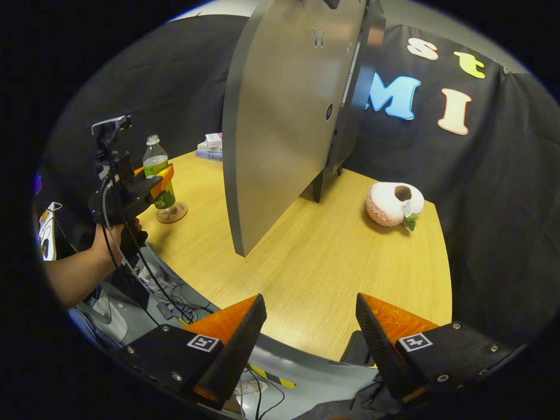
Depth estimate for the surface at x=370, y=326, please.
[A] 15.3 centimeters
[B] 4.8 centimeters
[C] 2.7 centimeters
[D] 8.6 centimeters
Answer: [D]
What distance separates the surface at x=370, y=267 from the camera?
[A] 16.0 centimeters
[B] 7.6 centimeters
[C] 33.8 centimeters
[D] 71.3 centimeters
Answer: [C]
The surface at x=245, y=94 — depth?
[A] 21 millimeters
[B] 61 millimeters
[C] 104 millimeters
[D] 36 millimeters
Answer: [C]
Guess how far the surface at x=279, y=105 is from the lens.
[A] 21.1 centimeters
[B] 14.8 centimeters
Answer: [B]
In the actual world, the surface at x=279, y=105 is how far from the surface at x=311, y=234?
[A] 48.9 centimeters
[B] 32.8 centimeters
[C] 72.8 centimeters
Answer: [B]
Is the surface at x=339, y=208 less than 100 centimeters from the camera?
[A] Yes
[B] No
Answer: [A]
